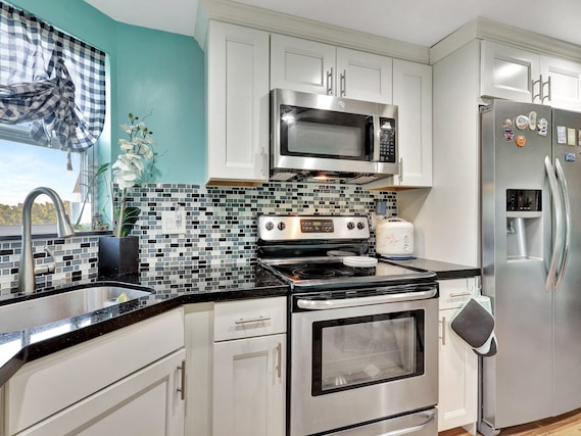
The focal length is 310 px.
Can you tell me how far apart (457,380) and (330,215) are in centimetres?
115

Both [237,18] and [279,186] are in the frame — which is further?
[279,186]

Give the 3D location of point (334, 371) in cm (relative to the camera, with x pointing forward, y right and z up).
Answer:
(143, 20, -69)

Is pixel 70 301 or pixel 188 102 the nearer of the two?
pixel 70 301

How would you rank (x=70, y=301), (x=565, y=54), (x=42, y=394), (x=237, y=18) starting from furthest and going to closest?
(x=565, y=54)
(x=237, y=18)
(x=70, y=301)
(x=42, y=394)

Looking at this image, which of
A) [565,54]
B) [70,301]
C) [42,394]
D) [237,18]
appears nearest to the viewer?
[42,394]

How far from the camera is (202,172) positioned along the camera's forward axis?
1900mm

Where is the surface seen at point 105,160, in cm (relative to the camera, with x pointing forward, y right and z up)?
(171, -103, 32)

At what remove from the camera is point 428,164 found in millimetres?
2050

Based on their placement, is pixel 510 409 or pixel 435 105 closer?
pixel 510 409

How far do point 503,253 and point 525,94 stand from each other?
38.2 inches

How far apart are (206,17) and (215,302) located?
4.61 ft

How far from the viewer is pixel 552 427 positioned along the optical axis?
187cm

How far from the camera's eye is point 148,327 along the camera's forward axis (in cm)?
106

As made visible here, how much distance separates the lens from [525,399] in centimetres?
175

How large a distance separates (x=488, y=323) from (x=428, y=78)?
1.50 metres

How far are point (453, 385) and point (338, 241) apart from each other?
1.00 meters

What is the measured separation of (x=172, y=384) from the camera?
3.78 feet

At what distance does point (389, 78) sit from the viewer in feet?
6.40

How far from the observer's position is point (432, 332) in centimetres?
159

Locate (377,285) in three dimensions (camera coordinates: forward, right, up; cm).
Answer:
(148, 40, -31)

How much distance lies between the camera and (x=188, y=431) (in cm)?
126

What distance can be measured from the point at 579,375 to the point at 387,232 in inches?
53.2
